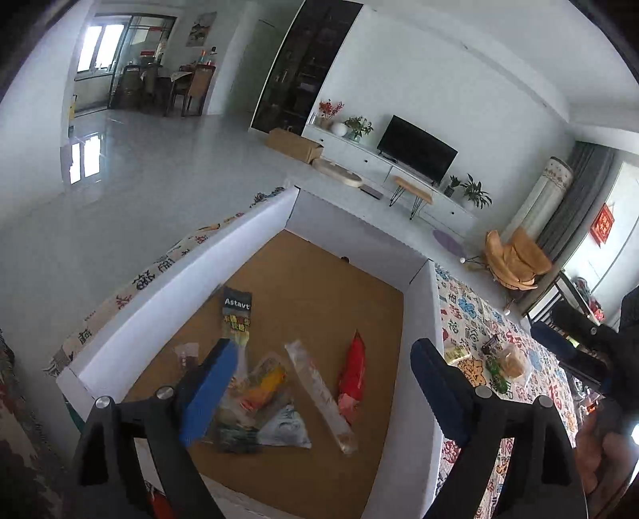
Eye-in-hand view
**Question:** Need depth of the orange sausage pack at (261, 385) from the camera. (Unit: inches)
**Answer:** 9.3in.

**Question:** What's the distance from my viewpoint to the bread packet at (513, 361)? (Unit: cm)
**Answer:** 42.4cm.

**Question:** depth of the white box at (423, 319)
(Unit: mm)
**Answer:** 348mm.

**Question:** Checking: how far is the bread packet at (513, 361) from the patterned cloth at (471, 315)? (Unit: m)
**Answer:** 0.176m.

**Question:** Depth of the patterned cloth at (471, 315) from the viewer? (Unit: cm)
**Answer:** 56.2cm.

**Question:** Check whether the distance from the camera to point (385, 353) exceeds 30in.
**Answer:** No.

